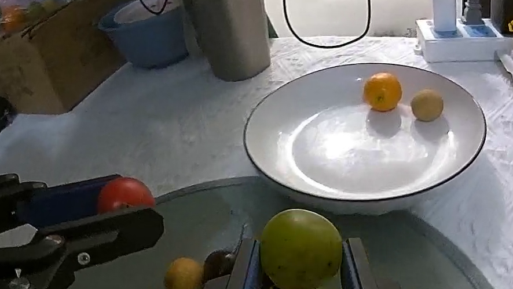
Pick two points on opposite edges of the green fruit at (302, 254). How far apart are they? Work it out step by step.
Actual size ≈ 2.7 cm
Edge pixels: (275, 215), (322, 281)
Size in pixels = √((322 - 275)² + (281 - 215)²) = 81 px
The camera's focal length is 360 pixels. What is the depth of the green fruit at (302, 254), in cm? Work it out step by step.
Distance = focal length × actual size / size in pixels = 360 × 2.7 / 81 = 12.0 cm
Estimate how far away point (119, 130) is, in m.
0.356
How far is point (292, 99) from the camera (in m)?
0.306
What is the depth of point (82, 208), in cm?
14.6
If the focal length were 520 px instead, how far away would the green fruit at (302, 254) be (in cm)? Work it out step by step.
Distance = focal length × actual size / size in pixels = 520 × 2.7 / 81 = 17.3 cm
